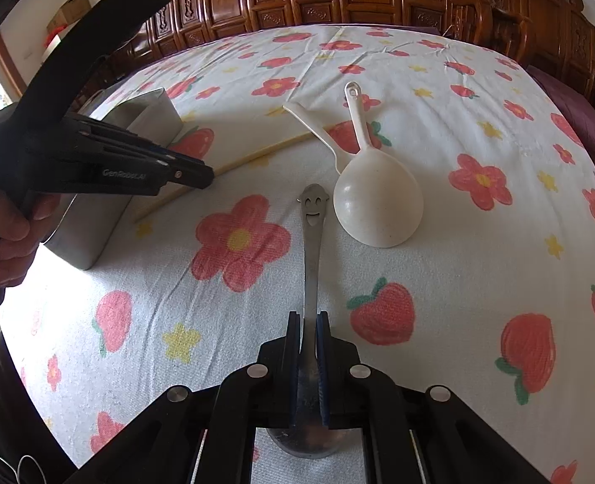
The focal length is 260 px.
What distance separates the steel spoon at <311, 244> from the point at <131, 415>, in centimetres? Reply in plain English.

The actual distance between the steel spoon at <311, 244> and the point at <131, 415> is close to 16.5cm.

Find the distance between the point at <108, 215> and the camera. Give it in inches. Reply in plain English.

The z-distance from the camera to the point at <108, 215> is 7.5in.

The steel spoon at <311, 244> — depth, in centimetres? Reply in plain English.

Looking through the camera, the steel spoon at <311, 244> is about 15.2cm away.

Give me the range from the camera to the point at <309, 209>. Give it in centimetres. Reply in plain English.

In camera coordinates, the point at <309, 209> has a depth of 16.3cm.

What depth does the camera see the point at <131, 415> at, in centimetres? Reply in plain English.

Along the camera's viewing axis, the point at <131, 415> is 11.3cm out.

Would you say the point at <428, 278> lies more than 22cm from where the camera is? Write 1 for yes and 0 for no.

0

